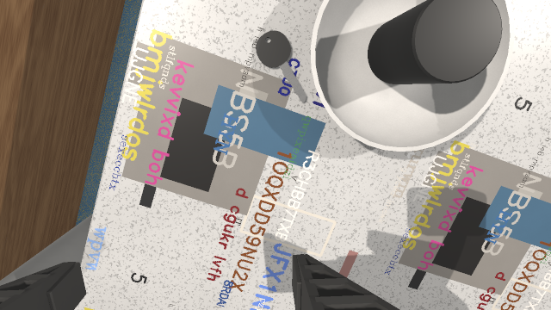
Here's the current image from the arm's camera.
In terms of depth, which comes first from the camera: the cylinder at x=436, y=42 or the key at x=278, y=58?
A: the key B: the cylinder
B

Has the bowl at x=394, y=104 got more than 4 inches of space between it and the camera?
A: No B: Yes
B

What depth does the camera see the point at x=519, y=239 at?
A: 32.8 inches B: 10.3 inches C: 18.4 inches
B

I'd like the distance from the camera to the point at x=145, y=228.
A: 4.4 inches B: 9.8 inches C: 6.6 inches
B

For this image, determine the depth of the point at x=383, y=257.
A: 18.3 inches B: 10.3 inches
B

Which is nearer to the camera, would you say: the point at x=245, y=155 or the point at x=402, y=31?
A: the point at x=402, y=31 B: the point at x=245, y=155
A

Compute the norm of the vector from the key at x=278, y=58 to the cylinder at x=436, y=42.
A: 2.1 inches B: 4.2 inches
B

